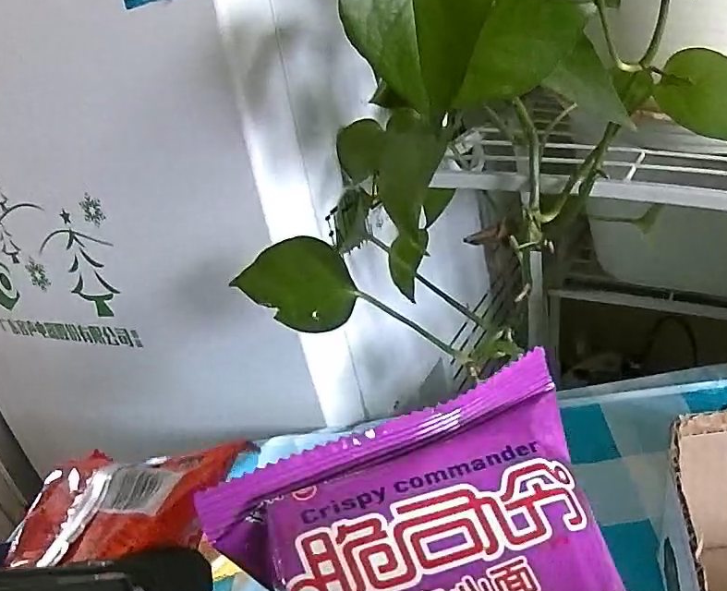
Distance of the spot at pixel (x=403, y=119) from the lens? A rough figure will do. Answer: 0.37 m
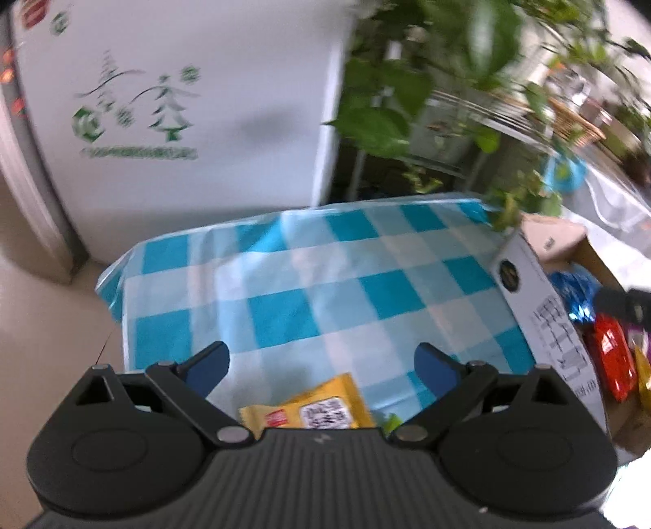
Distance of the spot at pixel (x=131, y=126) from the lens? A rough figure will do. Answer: 0.30 m
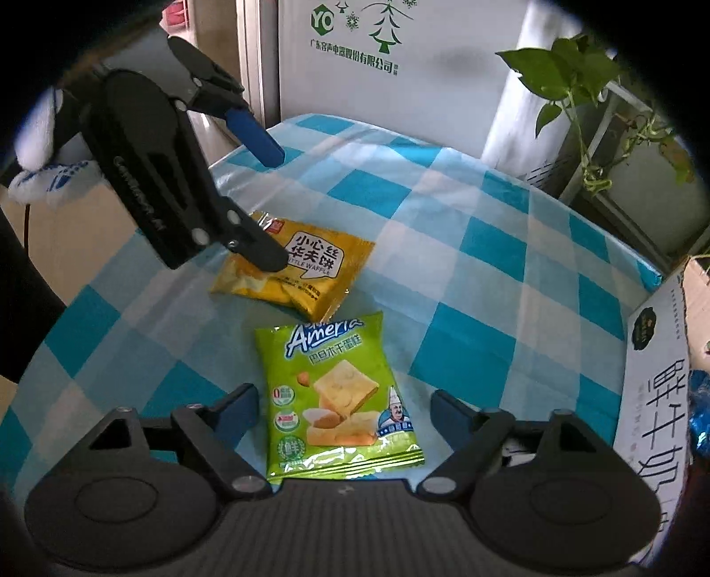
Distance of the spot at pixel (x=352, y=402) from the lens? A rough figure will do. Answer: 0.15 m
